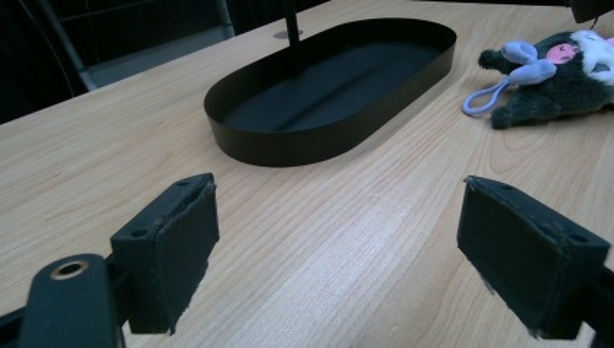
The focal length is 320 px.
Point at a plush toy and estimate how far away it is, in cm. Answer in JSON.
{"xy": [559, 70], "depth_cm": 22.6}
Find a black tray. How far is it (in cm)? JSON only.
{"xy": [297, 106], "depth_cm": 30.6}
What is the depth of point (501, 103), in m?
0.272
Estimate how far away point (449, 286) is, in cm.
15.1
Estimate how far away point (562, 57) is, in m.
0.229
